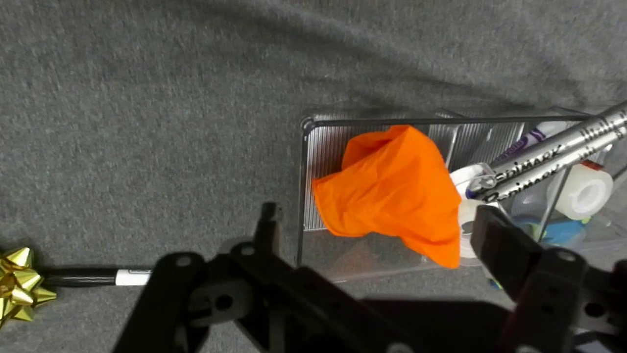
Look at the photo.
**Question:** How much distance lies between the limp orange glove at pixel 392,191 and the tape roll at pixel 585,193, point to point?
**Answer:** approx 23.9 cm

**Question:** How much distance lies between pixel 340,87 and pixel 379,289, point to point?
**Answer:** approx 22.2 cm

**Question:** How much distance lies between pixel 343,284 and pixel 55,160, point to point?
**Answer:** approx 26.6 cm

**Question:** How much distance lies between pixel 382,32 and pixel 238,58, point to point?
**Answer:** approx 10.1 cm

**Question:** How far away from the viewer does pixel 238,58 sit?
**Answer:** Looks like 24.3 cm.

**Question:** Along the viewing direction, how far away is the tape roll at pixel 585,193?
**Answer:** 35.0 cm, roughly.

